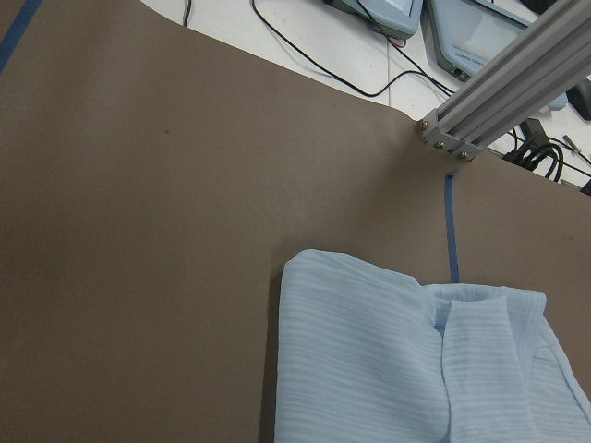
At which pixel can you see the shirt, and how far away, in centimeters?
<368, 370>, 31.4 cm

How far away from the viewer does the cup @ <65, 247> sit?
cup not found

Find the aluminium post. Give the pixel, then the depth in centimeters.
<508, 84>, 37.6 cm

